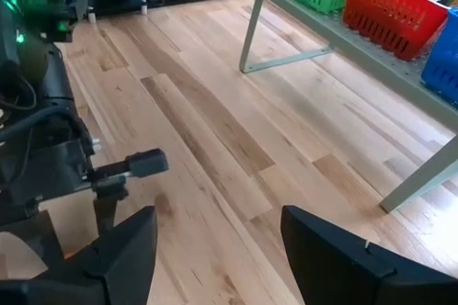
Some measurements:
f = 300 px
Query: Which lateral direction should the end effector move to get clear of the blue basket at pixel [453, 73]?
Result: left
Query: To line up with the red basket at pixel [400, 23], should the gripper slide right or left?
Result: right
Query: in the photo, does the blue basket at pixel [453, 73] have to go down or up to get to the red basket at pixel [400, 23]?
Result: up
